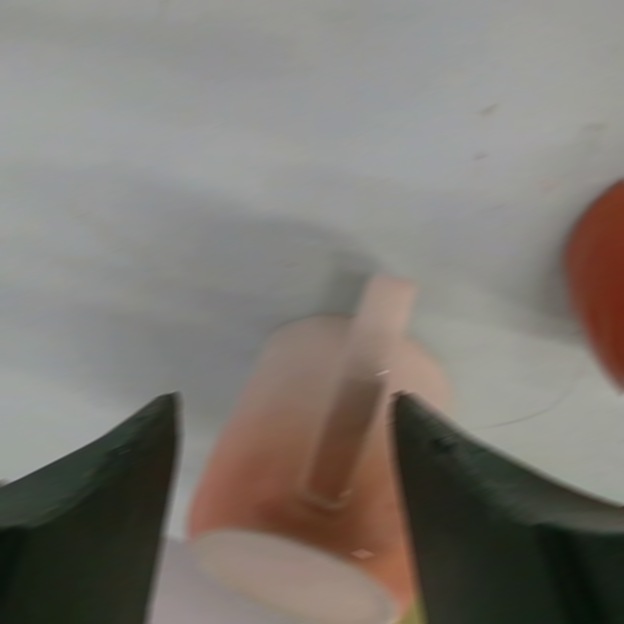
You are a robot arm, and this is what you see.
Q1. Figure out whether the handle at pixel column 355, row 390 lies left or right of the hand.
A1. right

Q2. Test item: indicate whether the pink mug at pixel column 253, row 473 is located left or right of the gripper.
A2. left

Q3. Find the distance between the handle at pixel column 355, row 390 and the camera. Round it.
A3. 0.16 metres

